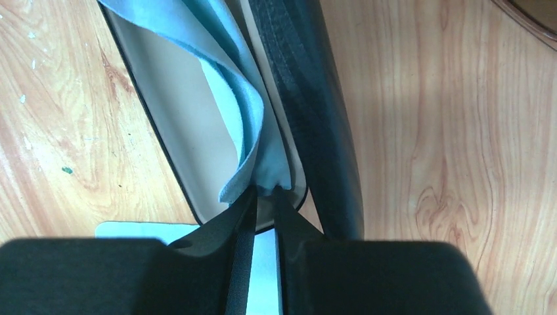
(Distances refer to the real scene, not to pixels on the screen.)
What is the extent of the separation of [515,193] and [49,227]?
277mm

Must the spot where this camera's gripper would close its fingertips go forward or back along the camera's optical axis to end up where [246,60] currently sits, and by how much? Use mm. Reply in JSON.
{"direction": "back", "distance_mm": 26}

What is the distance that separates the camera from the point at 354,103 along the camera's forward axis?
14.2 cm

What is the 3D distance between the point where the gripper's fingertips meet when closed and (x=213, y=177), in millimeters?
30

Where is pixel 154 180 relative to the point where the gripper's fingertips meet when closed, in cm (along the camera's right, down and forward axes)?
(-6.4, -0.5, 1.4)

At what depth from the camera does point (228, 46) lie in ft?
0.399

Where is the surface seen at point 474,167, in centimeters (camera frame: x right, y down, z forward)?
(10.5, 0.6, 14.8)

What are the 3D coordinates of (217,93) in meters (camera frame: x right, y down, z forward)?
(-0.028, -0.030, 0.136)

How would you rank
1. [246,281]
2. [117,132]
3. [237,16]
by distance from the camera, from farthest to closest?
[117,132] > [237,16] > [246,281]

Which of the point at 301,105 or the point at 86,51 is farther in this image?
the point at 86,51

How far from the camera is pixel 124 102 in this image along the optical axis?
0.150 metres

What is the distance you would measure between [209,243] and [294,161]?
0.254ft

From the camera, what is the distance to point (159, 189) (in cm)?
16.5

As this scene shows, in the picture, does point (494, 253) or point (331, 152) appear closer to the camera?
point (331, 152)

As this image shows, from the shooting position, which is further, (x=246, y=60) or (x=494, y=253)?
(x=494, y=253)

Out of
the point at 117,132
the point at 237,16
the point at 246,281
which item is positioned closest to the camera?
the point at 246,281

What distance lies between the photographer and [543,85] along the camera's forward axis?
0.133 m

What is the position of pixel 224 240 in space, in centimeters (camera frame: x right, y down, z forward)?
(-1.5, 2.4, 7.9)

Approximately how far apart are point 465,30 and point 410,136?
0.175ft

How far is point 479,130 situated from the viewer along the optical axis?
14.2 cm

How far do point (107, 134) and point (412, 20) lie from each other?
16.6 centimetres

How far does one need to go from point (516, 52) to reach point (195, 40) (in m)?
0.144

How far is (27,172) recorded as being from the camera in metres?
0.168

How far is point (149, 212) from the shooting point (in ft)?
0.560

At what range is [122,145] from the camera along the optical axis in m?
0.158

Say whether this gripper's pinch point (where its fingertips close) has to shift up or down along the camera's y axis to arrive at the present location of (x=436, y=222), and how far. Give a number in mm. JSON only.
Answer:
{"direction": "down", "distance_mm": 19}

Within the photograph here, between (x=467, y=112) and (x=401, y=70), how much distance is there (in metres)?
0.040
